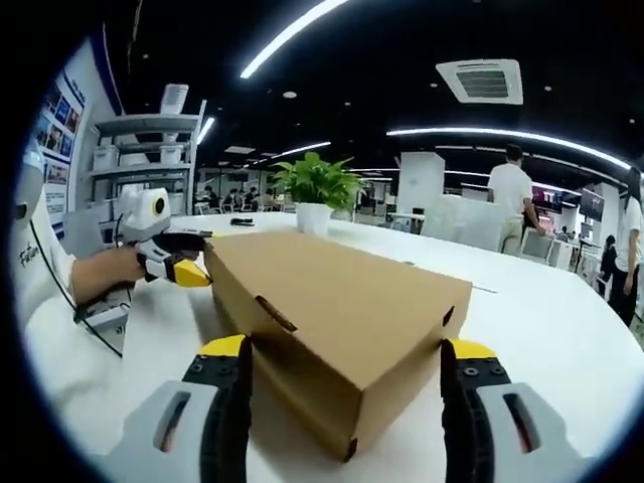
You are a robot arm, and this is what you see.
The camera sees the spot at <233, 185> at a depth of 526.8 centimeters.
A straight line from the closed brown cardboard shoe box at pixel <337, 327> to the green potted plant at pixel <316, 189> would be 73.1 centimeters long.
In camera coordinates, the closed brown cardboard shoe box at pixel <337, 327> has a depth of 9.3 centimeters.
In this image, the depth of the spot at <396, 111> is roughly 300.9 centimeters.
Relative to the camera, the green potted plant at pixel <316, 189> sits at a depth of 77.6 centimeters.
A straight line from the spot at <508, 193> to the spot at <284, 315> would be 227.9 centimeters long.
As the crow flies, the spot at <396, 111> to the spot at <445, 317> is 385.4 centimeters.
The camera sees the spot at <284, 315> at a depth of 9.9 centimeters.
